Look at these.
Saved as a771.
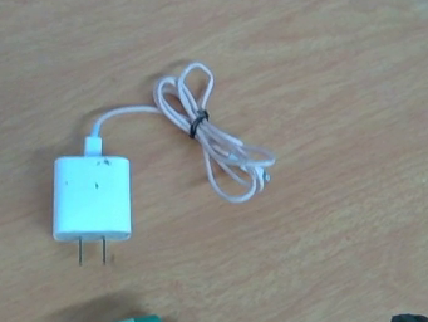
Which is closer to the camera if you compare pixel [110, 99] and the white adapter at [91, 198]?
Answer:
The white adapter at [91, 198].
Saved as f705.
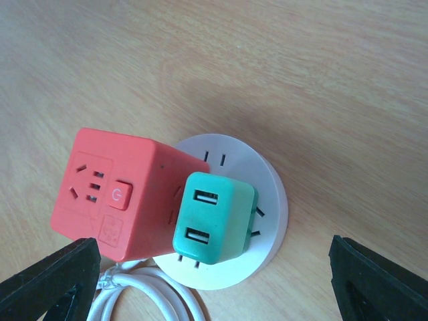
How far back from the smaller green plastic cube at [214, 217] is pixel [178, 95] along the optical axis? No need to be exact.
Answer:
12 cm.
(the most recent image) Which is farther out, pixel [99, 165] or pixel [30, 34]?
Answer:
Pixel [30, 34].
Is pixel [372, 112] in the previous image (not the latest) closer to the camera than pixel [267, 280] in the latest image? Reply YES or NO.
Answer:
NO.
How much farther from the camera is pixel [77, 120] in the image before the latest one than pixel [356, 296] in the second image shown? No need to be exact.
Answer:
22 cm.
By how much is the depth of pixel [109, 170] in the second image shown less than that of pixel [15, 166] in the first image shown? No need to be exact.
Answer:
15 cm.
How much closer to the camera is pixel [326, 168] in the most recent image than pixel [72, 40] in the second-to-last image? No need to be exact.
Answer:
15 cm.
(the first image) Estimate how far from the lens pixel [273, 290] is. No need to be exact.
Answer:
29 cm.
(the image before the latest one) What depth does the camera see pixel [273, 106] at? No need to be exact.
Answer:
33 cm.
